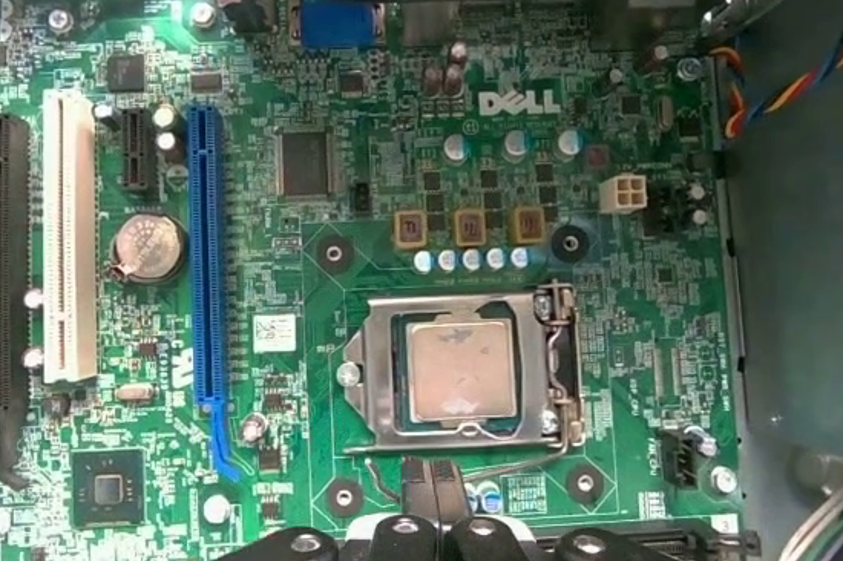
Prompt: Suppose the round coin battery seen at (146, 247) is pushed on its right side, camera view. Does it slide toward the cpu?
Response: No.

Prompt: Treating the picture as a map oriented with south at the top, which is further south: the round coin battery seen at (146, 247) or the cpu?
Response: The round coin battery.

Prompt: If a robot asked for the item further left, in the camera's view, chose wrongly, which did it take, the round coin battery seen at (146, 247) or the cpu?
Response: The cpu.

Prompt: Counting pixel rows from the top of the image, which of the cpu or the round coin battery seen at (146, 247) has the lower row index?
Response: The round coin battery.

